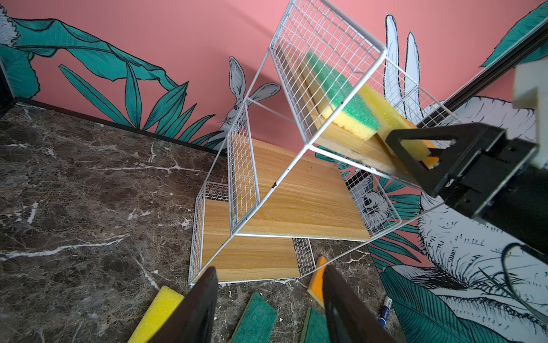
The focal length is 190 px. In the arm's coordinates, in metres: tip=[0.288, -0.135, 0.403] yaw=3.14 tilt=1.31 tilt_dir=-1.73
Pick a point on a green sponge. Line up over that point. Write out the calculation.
Green sponge: pixel (255, 324)
Going straight down, the gripper lands: below the image
Error right in the image ≈ 0.188 m
Error up in the image ≈ 0.043 m
Image right, in the arm's axes = (cos(yaw), sin(yaw)) = (cos(3.14), sin(3.14)) = (-1.000, 0.002)
Image up, in the arm's axes = (-sin(yaw), cos(yaw)) = (-0.002, -1.000)
Move = error right · image right + error up · image up = 0.188 · (-1.000, 0.002) + 0.043 · (-0.002, -1.000) = (-0.188, -0.043) m
Target = tip + move = (0.288, -0.135) + (-0.188, -0.043) = (0.100, -0.178) m
Length of the move = √((-0.188)² + (-0.043)²) = 0.193 m
Lined up to begin with (within 0.02 m)? 0.193 ≥ 0.02, so no
